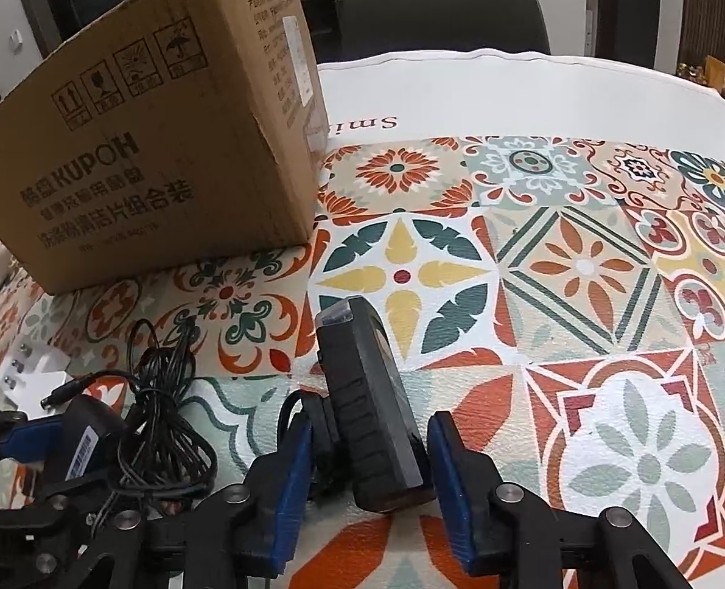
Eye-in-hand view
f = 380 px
<question>Find how much deeper point [272, 237] is than point [414, 442] in this image. Report lengths in mm.</question>
<answer>95 millimeters</answer>
<question>Work out how far point [327, 511] is from the camera's viewpoint. Report lengths in mm.</question>
<answer>110 millimeters</answer>
<question>Quick check: how far is point [499, 240] from point [327, 511] in mm?</question>
<answer>144 millimeters</answer>
<question>What's the camera depth reading for point [492, 558] in mm?</question>
<answer>57 millimeters</answer>
